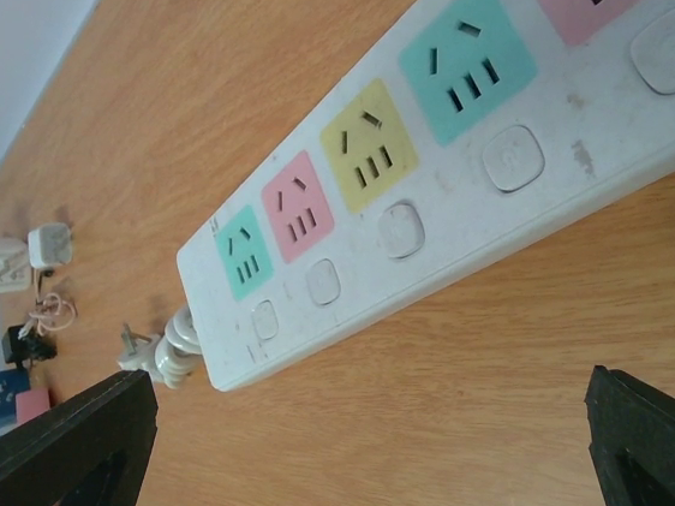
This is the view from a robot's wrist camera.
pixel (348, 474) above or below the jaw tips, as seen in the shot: below
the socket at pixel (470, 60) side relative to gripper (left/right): right
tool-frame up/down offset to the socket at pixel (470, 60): up 57 millimeters
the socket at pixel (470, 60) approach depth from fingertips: 66 millimeters
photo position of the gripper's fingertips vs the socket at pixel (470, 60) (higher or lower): lower
